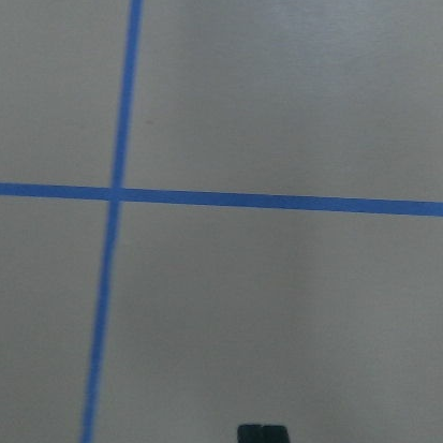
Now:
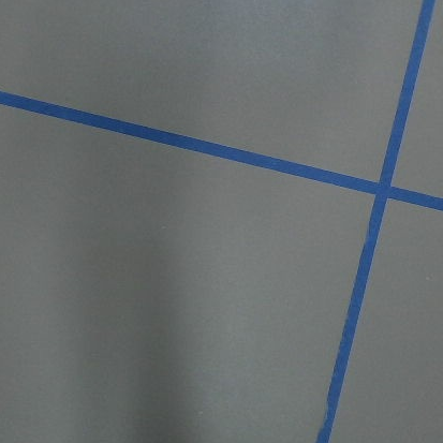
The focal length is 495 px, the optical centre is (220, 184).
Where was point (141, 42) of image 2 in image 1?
[356, 108]
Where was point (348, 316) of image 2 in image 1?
out of view
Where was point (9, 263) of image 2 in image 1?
[258, 380]
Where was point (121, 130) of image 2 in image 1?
[355, 209]
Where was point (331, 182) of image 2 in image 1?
out of view
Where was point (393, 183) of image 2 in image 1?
out of view
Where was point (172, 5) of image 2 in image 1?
[383, 61]
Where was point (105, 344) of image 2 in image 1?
out of view
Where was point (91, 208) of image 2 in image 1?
[339, 303]
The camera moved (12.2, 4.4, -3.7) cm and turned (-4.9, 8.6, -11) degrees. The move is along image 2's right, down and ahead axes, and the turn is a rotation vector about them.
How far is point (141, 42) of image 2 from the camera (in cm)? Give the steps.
Match in image 1: (356, 108)
Lens distortion: small
Corrected for the turn = (356, 108) rotated by (4.9, -8.6, 11) degrees = (296, 87)
Parallax in x = 296 - 141 = 155 px
Pixels from centre = 296 - 220 = 76 px
Depth = (focal length × move right - pixels from centre × move ahead) / parallax = (495 × 12.2 - 76 × (-3.7)) / 155 = (6039 - (-281.2)) / 155 = 6320.2 / 155 = 40.8 cm
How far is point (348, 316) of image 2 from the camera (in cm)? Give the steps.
Match in image 1: out of view, so can't triangulate
Estimated depth ≈ 41.1 cm
